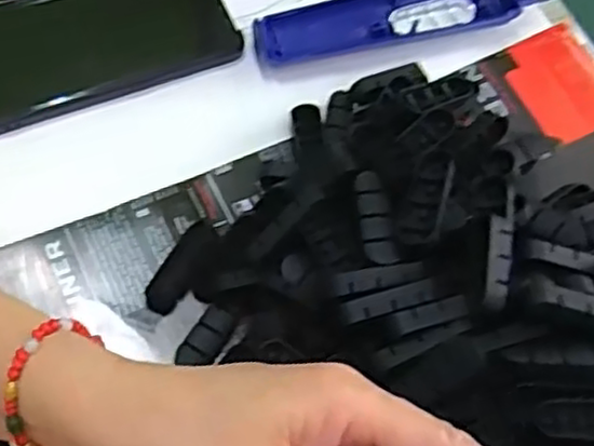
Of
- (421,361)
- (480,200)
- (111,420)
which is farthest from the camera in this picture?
(480,200)

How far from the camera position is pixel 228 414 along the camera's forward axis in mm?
232

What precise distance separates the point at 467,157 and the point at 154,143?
16.9 centimetres

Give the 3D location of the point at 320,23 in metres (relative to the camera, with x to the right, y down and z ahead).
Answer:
(0.013, -0.115, 0.435)

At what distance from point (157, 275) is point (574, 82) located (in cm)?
26.4

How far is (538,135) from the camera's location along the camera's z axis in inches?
16.97

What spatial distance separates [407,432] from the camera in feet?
0.785

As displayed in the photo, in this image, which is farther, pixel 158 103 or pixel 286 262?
pixel 158 103

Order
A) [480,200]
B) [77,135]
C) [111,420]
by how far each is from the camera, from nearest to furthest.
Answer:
[111,420] → [480,200] → [77,135]

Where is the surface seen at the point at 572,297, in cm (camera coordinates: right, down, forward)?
(11.1, 3.0, 31.1)

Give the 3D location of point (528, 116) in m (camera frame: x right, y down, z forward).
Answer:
(0.131, -0.061, 0.438)

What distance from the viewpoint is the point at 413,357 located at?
314 mm

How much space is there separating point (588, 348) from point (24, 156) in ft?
0.951

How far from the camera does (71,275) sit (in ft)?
1.179

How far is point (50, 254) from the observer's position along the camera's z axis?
14.24 inches

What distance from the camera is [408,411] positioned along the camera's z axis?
24.3cm

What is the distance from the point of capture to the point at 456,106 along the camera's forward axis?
405 millimetres

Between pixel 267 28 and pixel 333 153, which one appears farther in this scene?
pixel 267 28

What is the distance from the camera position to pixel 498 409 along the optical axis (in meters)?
0.305

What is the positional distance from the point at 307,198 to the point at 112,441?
6.02 inches

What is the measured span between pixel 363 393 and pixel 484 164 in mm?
177

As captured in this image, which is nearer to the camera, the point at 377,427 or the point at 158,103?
the point at 377,427

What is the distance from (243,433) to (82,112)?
0.780 ft
